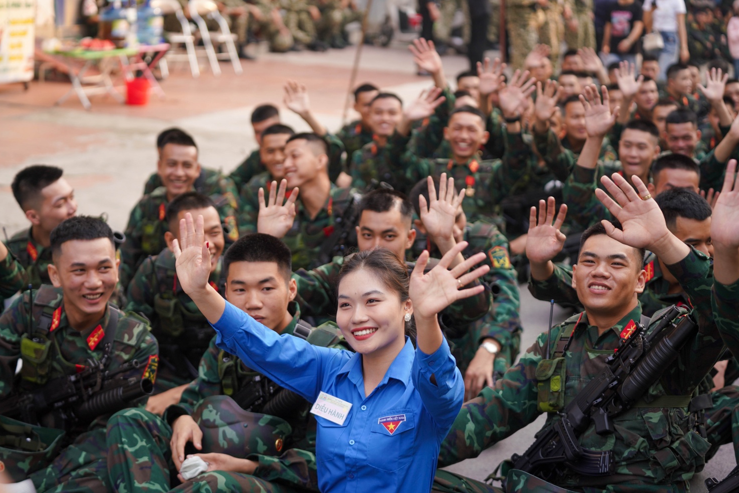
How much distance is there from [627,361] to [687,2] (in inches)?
436

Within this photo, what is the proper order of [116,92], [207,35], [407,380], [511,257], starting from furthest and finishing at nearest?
[207,35] → [116,92] → [511,257] → [407,380]

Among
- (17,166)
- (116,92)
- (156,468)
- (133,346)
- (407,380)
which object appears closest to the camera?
(407,380)

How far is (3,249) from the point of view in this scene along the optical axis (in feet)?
11.5

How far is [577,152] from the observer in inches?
249

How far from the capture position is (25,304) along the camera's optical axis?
132 inches

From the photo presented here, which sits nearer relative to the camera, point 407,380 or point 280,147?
point 407,380

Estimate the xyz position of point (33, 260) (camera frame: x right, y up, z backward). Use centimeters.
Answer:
(-180, -8, -429)

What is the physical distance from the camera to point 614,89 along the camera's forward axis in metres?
7.55

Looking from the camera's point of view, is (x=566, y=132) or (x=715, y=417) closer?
(x=715, y=417)

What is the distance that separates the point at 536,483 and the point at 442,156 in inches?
154

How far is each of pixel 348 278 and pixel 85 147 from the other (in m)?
7.07

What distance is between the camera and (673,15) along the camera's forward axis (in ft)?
32.9

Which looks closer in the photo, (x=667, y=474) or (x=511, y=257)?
(x=667, y=474)

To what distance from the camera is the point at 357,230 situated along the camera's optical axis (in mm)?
3914

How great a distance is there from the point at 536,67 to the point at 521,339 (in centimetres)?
399

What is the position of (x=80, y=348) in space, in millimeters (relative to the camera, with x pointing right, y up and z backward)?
(-1208, -429, -3337)

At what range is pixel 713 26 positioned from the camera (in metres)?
11.9

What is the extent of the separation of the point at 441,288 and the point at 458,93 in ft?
16.6

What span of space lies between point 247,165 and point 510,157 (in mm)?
2189

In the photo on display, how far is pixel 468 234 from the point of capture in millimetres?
4189

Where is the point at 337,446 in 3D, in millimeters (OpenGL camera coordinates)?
(-95, -587, -2345)

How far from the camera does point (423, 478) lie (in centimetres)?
232
